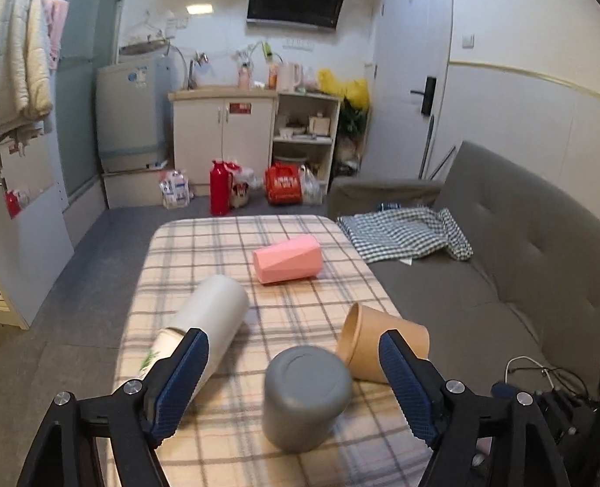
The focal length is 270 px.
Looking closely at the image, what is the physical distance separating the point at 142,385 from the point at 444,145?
60.81 inches

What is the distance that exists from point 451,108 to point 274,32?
1.521 m

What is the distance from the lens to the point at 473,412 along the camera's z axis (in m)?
0.059

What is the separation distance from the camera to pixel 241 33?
164.9 centimetres

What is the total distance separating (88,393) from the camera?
580mm

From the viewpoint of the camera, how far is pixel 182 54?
5.303 feet

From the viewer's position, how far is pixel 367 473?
0.603 ft

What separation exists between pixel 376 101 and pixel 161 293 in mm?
2143

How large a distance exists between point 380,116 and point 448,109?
764 mm

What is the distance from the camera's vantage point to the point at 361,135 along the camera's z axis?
6.994ft

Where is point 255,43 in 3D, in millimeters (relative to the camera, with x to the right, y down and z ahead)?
(-341, -1635, 1723)

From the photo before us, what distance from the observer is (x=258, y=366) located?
0.944 ft

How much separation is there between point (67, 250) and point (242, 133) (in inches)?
54.01

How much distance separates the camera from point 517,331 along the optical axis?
631 millimetres

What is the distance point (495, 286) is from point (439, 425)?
1.023m

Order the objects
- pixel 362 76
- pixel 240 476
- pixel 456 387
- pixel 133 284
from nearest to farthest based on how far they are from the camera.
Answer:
pixel 456 387 < pixel 240 476 < pixel 133 284 < pixel 362 76

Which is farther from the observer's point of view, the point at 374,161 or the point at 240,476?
the point at 374,161

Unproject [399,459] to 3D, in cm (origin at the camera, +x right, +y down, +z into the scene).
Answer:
(10.5, 21.8, 19.5)

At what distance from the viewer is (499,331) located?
633 millimetres

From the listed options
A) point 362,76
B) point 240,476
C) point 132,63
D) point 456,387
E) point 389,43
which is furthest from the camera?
point 362,76

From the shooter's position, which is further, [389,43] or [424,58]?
[389,43]

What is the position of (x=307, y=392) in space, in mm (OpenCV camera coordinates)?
(6, 103, 168)
